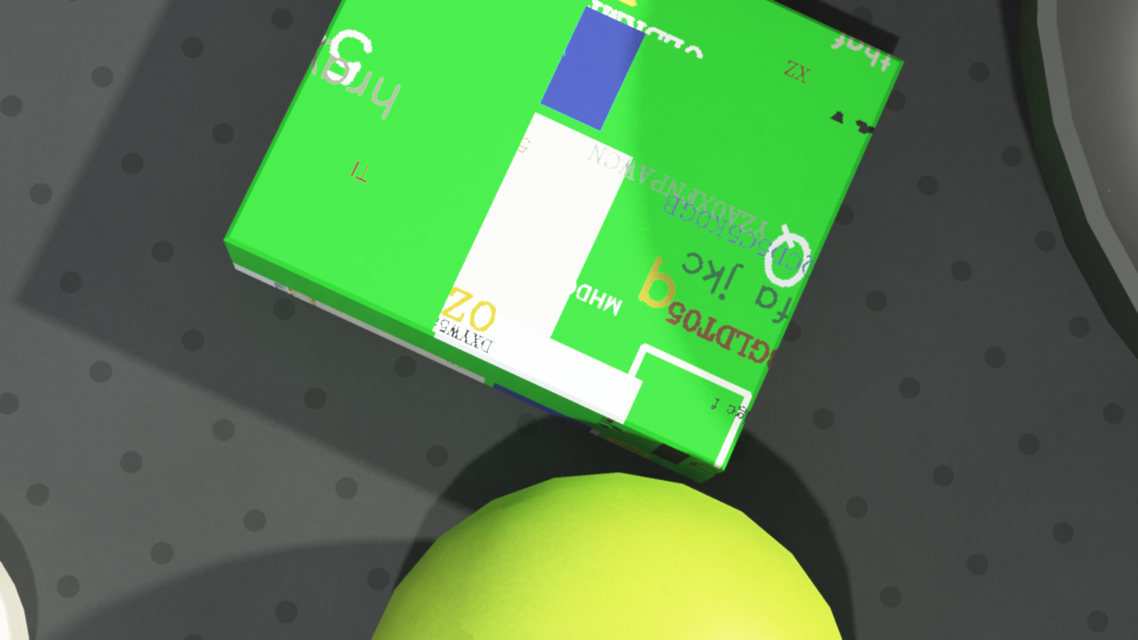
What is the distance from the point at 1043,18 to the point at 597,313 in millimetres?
88

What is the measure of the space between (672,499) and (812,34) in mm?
90

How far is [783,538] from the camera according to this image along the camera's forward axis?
39.0 cm

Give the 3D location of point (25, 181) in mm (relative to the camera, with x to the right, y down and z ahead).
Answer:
(-97, -25, 389)

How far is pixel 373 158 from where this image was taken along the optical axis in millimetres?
365

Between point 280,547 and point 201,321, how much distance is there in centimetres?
4.3

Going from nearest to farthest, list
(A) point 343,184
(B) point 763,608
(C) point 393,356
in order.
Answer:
(B) point 763,608
(A) point 343,184
(C) point 393,356

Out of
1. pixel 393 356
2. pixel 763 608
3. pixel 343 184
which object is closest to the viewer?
pixel 763 608

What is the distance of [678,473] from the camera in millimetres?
390

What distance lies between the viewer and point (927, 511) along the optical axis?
1.289ft

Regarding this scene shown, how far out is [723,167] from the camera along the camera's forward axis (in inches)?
14.55

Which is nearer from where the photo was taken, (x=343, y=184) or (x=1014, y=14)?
(x=343, y=184)

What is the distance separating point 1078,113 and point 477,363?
114 mm

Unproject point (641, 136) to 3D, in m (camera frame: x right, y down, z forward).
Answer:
(0.012, -0.031, 0.369)

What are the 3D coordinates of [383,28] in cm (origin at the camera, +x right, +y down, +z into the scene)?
(-3.2, -5.0, 36.8)

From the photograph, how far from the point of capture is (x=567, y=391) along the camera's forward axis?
1.186 ft

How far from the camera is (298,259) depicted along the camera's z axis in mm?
361

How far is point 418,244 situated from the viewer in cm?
36.3

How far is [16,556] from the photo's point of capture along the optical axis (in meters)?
0.38

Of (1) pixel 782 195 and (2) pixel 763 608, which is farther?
(1) pixel 782 195

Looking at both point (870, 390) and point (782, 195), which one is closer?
point (782, 195)

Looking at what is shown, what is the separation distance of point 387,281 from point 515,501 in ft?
0.15

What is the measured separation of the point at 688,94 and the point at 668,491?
73mm
